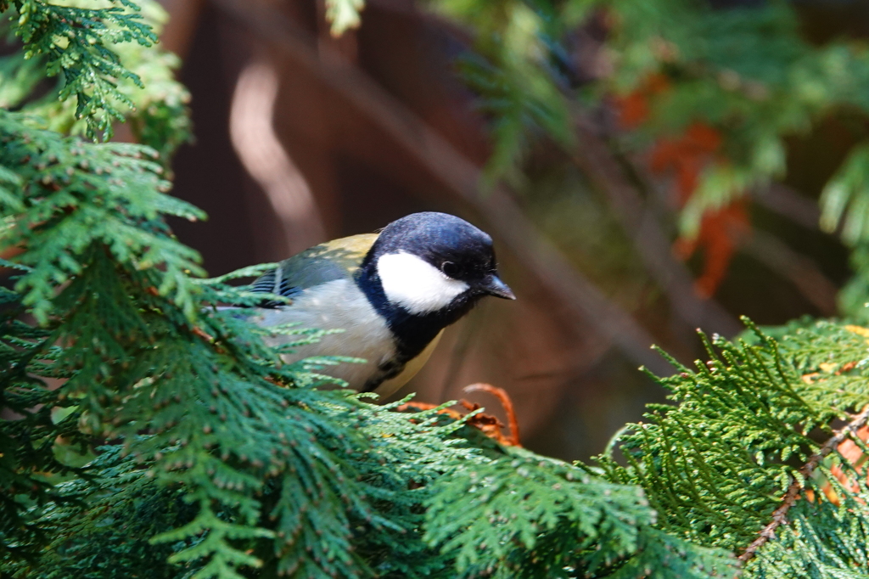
Euclidean distance the point at (410, 233) to the bird @ (383, 295) (cm):
1.5
larger camera distance the point at (4, 490) or the bird:
bird
sensor-to-point at (461, 244) distance (cm):
21.4
the point at (671, 432) depth estimate (cm):
15.9
d(the point at (4, 490), the point at (671, 432)) (cm):
9.5
the point at (410, 233) depth estimate (cm):
21.8
